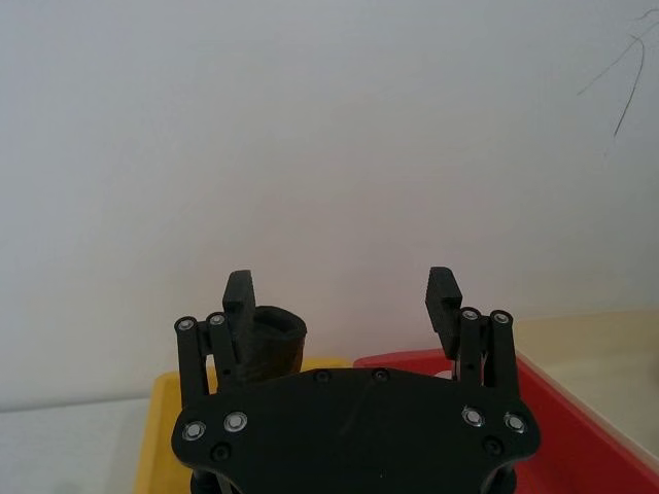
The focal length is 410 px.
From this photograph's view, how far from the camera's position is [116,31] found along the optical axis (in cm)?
33.1

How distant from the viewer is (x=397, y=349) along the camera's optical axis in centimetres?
51.9

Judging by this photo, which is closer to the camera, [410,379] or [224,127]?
[410,379]

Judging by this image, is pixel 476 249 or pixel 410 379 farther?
pixel 476 249

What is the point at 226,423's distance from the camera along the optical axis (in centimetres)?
10.7

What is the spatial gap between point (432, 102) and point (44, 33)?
0.346 m

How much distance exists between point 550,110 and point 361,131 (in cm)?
22.1

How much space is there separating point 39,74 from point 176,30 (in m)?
0.116

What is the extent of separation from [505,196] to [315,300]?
0.255 m

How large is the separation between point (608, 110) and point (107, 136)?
53.4cm

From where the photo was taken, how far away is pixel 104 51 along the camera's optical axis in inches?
13.17

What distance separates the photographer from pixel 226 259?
0.424 metres

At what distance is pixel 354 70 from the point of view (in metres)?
0.382

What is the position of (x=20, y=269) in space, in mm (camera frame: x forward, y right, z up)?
(384, -295, -20)

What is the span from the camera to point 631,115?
1.562 feet

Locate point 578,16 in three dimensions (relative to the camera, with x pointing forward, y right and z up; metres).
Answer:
(0.414, 0.258, 0.239)

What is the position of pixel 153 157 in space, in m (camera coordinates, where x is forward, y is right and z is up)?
(0.369, -0.160, 0.083)

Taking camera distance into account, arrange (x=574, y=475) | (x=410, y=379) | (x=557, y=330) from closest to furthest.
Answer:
1. (x=410, y=379)
2. (x=574, y=475)
3. (x=557, y=330)

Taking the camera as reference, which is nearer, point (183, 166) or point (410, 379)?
point (410, 379)

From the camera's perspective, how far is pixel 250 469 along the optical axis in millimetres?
95

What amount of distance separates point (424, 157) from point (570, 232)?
0.797 ft

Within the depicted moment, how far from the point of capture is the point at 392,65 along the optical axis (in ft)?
1.275

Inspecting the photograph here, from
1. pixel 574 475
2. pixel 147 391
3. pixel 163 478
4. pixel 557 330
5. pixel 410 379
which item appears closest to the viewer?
pixel 410 379
